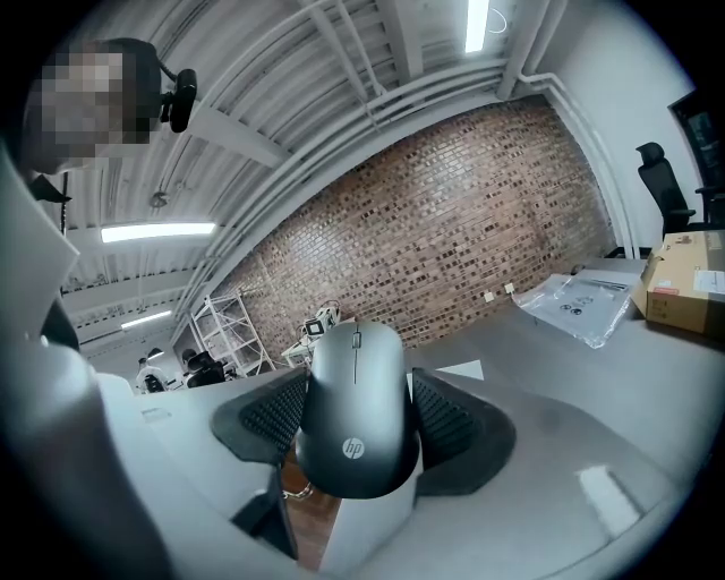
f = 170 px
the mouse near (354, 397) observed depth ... 0.08 metres.
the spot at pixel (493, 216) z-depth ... 1.45 metres.
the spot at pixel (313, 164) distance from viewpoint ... 1.64 metres.
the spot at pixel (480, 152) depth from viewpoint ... 1.35 metres.
